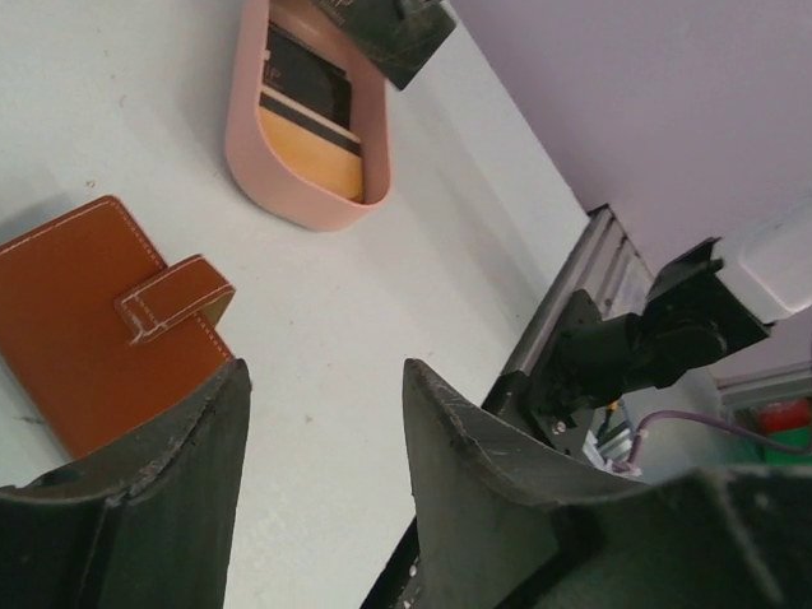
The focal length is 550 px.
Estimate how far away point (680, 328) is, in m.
0.38
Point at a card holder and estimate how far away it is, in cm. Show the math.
Location: (96, 316)
Edge pixels: (13, 372), (175, 263)
Span in the image = √((175 - 13)² + (372 - 263)²) = 195 px
Physical span ≈ 7.3 cm
Depth = focal length · physical span / span in the image = 550 · 7.3 / 195 = 20.6 cm
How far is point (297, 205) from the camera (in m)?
0.31
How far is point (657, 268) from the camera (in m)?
0.71
